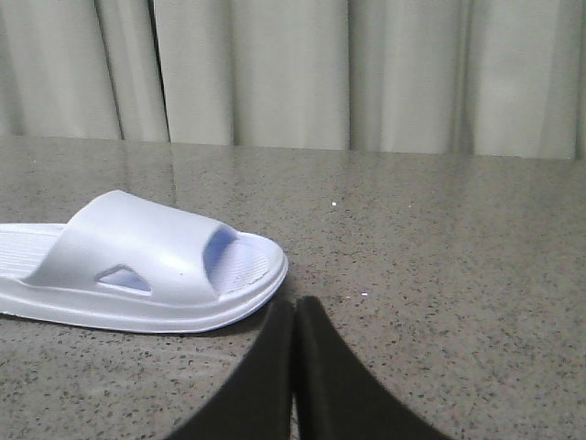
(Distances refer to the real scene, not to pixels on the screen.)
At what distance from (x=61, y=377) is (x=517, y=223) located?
0.364 m

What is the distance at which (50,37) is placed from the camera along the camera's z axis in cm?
63.5

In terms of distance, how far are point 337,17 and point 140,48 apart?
0.273 m

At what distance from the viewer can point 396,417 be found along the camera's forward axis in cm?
6.5

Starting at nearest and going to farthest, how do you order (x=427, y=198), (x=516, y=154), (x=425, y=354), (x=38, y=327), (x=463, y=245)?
(x=425, y=354)
(x=38, y=327)
(x=463, y=245)
(x=427, y=198)
(x=516, y=154)

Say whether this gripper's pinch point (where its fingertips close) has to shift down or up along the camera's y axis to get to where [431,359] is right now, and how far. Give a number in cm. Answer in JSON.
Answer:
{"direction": "down", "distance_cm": 4.6}

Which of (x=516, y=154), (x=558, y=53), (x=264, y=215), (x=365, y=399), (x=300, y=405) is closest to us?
(x=365, y=399)

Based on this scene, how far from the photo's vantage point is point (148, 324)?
0.252m

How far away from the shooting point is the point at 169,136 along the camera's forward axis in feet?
2.203

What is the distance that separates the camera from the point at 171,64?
0.622 m

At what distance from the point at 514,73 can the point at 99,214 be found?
0.511 meters

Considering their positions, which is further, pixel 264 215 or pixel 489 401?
pixel 264 215

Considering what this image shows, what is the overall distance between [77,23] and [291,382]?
2.230ft

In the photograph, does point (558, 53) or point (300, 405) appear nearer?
point (300, 405)

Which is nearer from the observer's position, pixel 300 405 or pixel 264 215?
pixel 300 405

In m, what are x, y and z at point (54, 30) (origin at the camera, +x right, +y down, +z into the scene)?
(-0.335, -0.249, 0.627)

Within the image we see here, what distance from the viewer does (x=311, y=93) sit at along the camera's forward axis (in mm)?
608

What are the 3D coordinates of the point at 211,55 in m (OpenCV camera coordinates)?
(-0.116, -0.210, 0.611)

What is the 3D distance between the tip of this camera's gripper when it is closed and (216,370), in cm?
12.9

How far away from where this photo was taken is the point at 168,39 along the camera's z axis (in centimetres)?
61.0

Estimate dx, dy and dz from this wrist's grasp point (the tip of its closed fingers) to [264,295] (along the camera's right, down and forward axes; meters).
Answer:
(-0.019, 0.016, 0.135)

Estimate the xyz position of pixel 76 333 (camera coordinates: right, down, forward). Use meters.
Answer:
(-0.125, 0.070, 0.257)

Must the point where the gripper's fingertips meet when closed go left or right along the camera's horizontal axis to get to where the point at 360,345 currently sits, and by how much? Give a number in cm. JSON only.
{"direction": "right", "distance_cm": 3.4}

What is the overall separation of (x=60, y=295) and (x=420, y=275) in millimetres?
229

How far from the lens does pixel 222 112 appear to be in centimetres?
64.2

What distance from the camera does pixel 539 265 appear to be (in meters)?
0.329

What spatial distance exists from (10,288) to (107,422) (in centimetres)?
11.5
